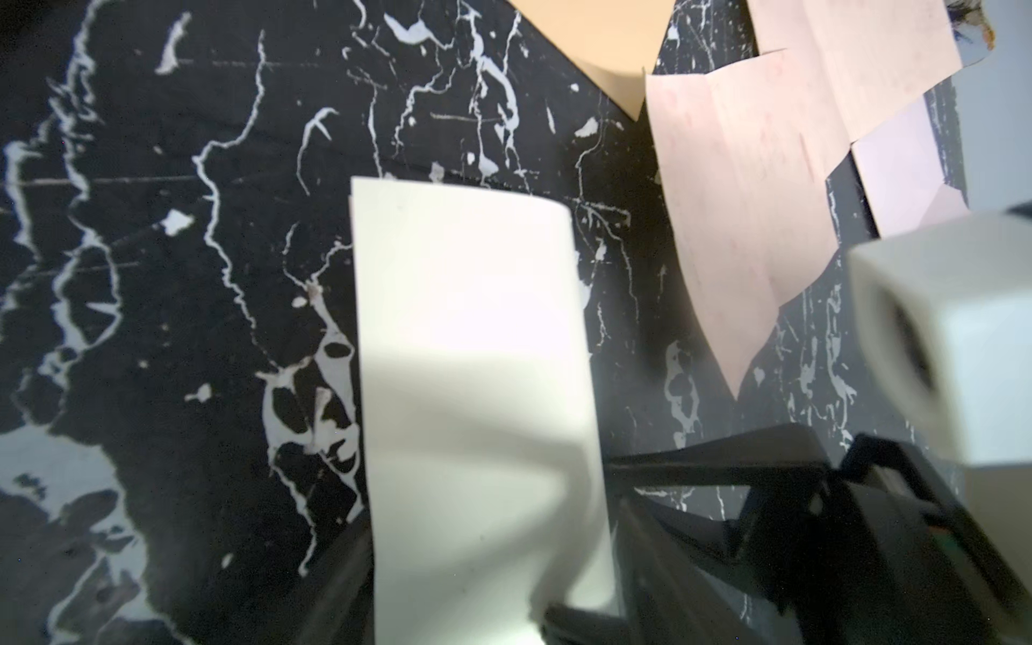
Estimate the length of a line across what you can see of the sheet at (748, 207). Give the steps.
Actual size ≈ 14.7 cm
Edges: (721, 69), (772, 329)
Size in the image = √((772 − 721)² + (329 − 69)²) = 265 px
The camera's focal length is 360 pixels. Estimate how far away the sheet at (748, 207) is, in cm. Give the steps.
Distance = focal length × actual size ÷ size in the image = 360 × 14.7 ÷ 265 = 20.0 cm
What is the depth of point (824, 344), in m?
0.254
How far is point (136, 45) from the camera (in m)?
0.092
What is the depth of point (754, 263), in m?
0.214
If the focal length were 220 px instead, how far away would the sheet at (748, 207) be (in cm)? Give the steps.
Distance = focal length × actual size ÷ size in the image = 220 × 14.7 ÷ 265 = 12.2 cm
